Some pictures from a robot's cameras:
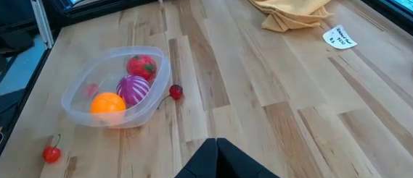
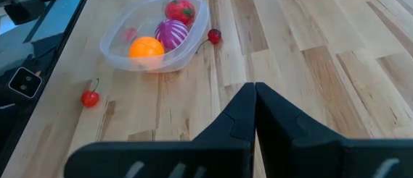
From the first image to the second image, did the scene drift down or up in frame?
Up

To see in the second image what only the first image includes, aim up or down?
Up

